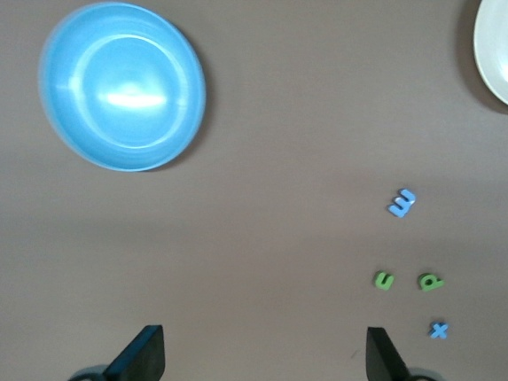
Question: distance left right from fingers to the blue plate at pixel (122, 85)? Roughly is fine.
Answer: Left 201 mm.

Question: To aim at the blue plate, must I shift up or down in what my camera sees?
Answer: Up.

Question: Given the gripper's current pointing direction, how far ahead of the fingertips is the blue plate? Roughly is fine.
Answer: Roughly 294 mm.

